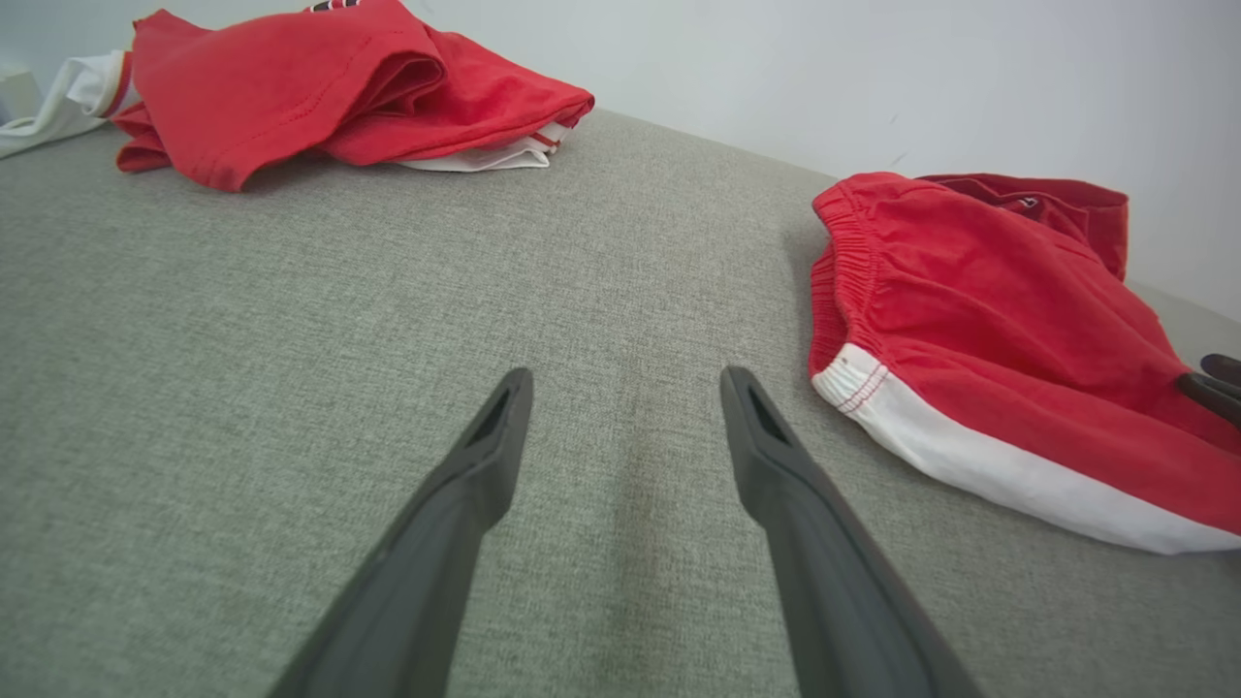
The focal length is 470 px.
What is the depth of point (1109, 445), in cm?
15.7
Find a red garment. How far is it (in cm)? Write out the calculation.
Location: (351, 83)
Opposite edges: (139, 103), (560, 82)
Apparent span = sqrt((560 - 139)**2 + (103 - 82)**2) = 422 px
Physical span ~ 18.1 cm
Depth = focal length * physical span / apparent span = 470 * 18.1 / 422 = 20.2 cm
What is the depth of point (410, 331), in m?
0.161
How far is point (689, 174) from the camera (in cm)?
29.3
